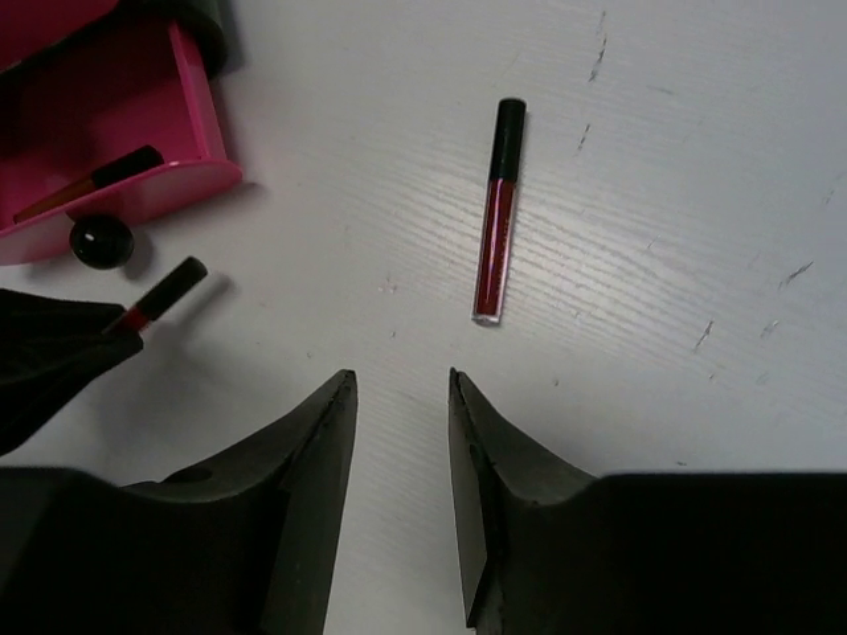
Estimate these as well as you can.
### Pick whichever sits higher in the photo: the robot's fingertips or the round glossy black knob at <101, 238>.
In the photo, the round glossy black knob at <101, 238> appears higher than the robot's fingertips.

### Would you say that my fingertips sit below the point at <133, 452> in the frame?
No.

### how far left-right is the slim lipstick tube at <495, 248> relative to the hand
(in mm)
39 millimeters to the right, approximately.

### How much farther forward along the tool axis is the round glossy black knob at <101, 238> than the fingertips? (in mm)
123 millimeters more.

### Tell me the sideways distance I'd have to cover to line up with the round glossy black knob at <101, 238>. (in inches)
About 6.5 inches to the left, I think.

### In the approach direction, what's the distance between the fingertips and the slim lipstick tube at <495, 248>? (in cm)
Around 9.7 centimeters to go.

